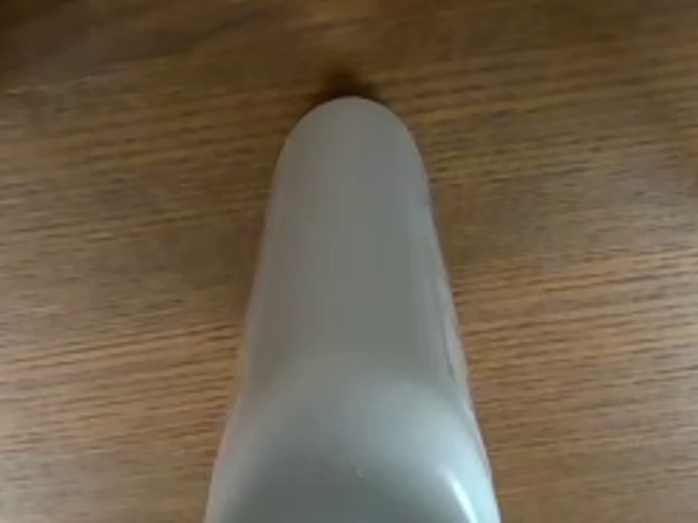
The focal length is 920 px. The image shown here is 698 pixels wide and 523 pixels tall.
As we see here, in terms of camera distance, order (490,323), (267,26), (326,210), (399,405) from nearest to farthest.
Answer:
(399,405) < (326,210) < (267,26) < (490,323)

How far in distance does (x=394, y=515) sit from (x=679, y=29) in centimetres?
10.9

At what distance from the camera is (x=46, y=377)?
0.635 feet

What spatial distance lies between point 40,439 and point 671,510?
146mm

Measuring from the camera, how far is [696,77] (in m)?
0.166

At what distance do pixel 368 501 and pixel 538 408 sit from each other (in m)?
0.109

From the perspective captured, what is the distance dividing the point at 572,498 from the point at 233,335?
0.290 ft

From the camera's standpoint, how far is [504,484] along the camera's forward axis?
0.208 m

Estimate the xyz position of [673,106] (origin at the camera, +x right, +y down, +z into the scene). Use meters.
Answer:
(0.059, -0.028, 0.169)

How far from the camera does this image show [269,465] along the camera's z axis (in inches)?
4.04

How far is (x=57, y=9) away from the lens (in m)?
0.162

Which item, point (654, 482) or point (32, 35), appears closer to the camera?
point (32, 35)

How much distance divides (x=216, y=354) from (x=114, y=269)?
0.027m

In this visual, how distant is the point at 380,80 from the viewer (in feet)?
0.545

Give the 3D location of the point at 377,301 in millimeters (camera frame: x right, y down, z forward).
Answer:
(4, 5, 122)

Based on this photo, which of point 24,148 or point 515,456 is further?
point 515,456

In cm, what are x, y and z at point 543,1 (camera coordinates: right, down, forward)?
(3.3, -4.4, 16.0)

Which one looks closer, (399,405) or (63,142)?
(399,405)

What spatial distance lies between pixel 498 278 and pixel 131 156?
7.5 cm

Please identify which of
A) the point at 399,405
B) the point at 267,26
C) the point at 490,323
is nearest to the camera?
the point at 399,405

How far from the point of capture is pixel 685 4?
0.161 meters

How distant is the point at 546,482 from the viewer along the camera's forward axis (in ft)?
0.681

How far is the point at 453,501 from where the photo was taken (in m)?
0.100
